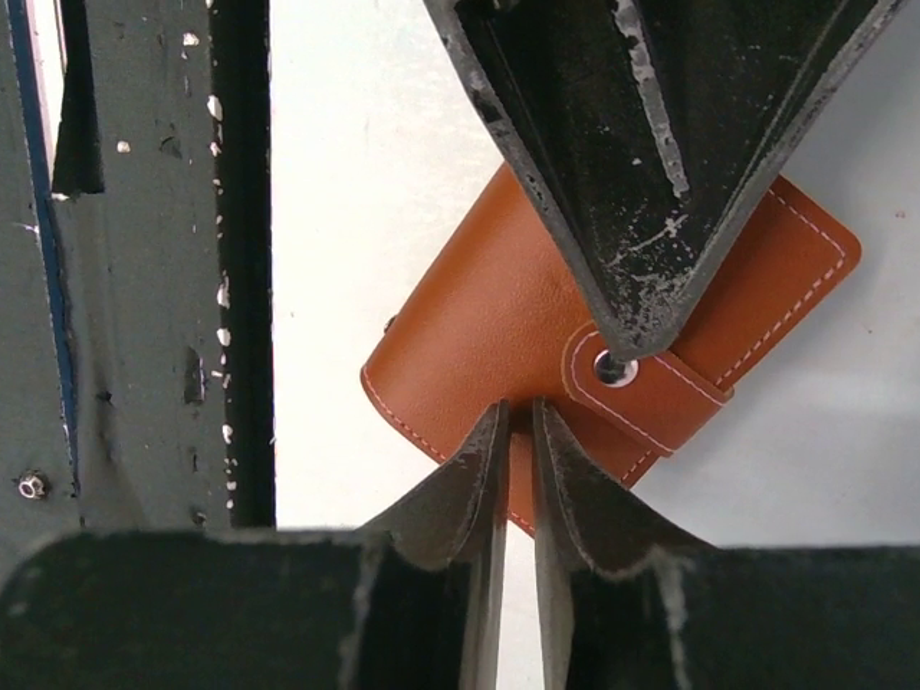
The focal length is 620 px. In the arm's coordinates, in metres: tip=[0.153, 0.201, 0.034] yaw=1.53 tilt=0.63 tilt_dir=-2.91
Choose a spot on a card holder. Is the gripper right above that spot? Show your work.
Card holder: pixel (489, 338)
Spot straight below the gripper: (539, 378)
Gap right in the image ≈ -0.007 m
Gap up in the image ≈ 0.019 m
Image right, in the arm's axes = (cos(yaw), sin(yaw)) = (cos(1.53), sin(1.53)) = (0.041, 0.999)
Image up, in the arm's axes = (-sin(yaw), cos(yaw)) = (-0.999, 0.041)
Move = gap right × image right + gap up × image up = -0.007 × (0.041, 0.999) + 0.019 × (-0.999, 0.041) = (-0.019, -0.006) m
Goal = tip + move = (0.153, 0.201) + (-0.019, -0.006) = (0.134, 0.195) m
Length of the move = √((-0.019)² + (-0.006)²) = 0.01992 m
Lined up (within 0.02 m)? 0.01992 < 0.02, so yes
